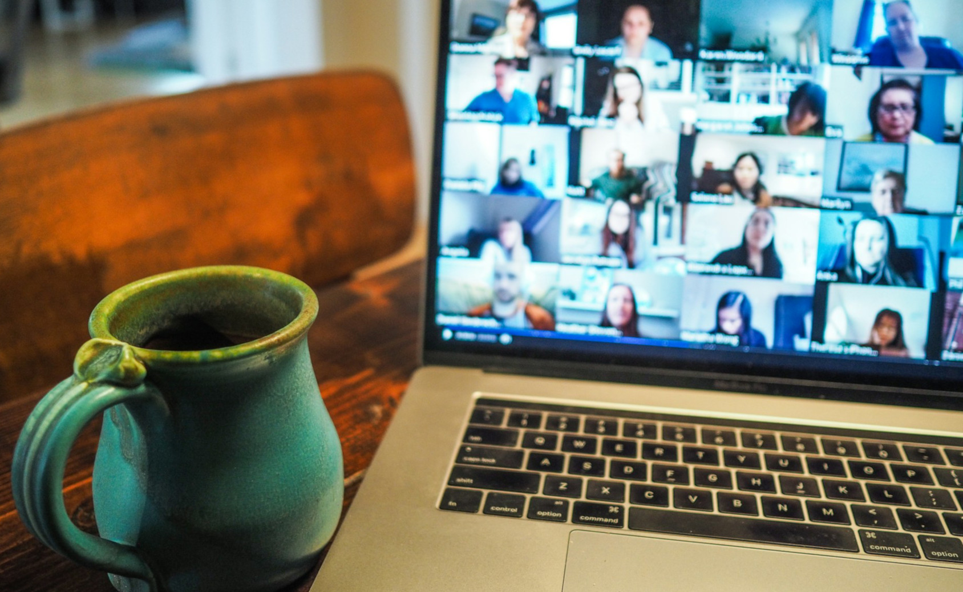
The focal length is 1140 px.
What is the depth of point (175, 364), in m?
0.394
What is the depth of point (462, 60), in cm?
55.9
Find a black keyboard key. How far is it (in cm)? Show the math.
Pixel: (744, 528)
Edge pixels: (629, 517), (854, 540)
Size in pixels = √((854 - 629)² + (540 - 517)²) = 226 px
Physical size ≈ 9.3 cm
Distance from the camera = focal length · physical size / size in pixels = 1140 · 9.3 / 226 = 46.9 cm
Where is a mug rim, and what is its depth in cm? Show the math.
Pixel: (218, 353)
Edge pixels: (90, 319), (316, 311)
Size in pixels = √((316 - 90)² + (319 - 311)²) = 226 px
Physical size ≈ 8.3 cm
Distance from the camera = focal length · physical size / size in pixels = 1140 · 8.3 / 226 = 41.9 cm
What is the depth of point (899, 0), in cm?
52.7
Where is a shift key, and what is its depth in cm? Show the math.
Pixel: (495, 479)
Edge pixels: (450, 477), (538, 483)
Size in pixels = √((538 - 450)² + (483 - 477)²) = 88 px
Physical size ≈ 3.9 cm
Distance from the camera = focal length · physical size / size in pixels = 1140 · 3.9 / 88 = 50.5 cm
